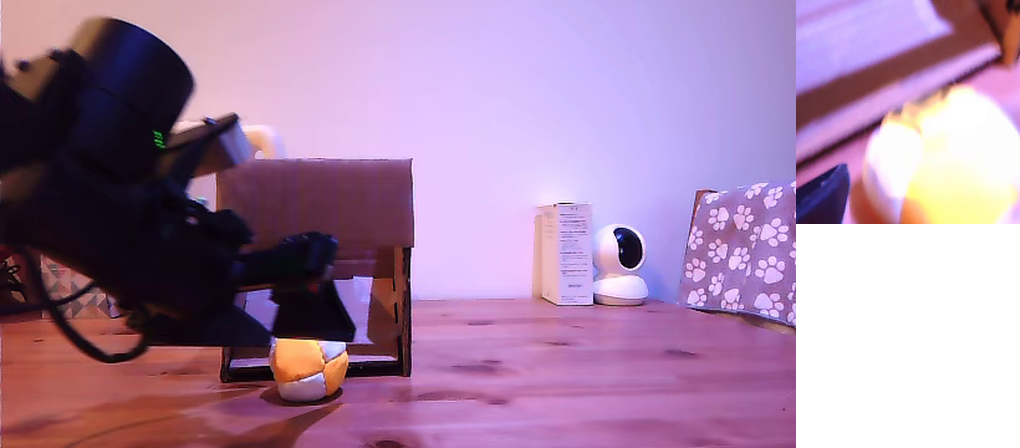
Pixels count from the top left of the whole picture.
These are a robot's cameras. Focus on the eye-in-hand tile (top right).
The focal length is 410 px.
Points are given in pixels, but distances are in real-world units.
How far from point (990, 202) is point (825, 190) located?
52 millimetres

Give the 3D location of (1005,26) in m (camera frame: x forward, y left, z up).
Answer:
(0.199, -0.048, 0.042)

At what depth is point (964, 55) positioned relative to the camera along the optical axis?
0.205 m

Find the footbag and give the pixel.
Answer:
[945,172]

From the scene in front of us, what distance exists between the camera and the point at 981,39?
21.0 cm

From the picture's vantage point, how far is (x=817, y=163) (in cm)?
17.8

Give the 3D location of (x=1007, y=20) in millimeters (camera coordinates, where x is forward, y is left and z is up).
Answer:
(196, -48, 45)

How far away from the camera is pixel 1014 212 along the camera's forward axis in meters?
0.166

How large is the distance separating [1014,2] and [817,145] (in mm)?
108

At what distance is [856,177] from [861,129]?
0.022m

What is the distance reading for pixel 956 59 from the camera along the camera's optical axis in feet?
0.670

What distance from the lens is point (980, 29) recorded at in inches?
8.33

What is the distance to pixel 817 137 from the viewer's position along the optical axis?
0.590 feet

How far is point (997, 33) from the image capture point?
0.684 ft
